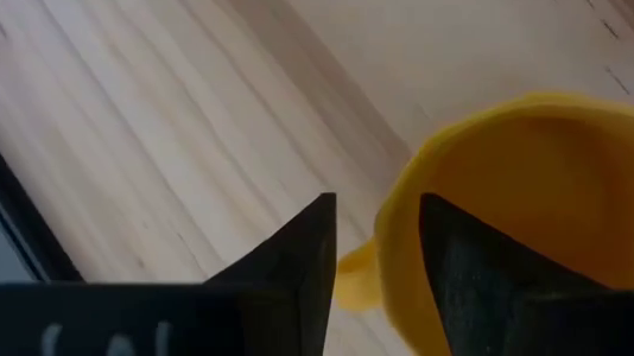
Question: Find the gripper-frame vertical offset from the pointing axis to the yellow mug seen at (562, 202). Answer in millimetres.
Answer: 26 millimetres down

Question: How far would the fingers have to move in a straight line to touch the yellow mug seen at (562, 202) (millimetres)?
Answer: About 104 millimetres

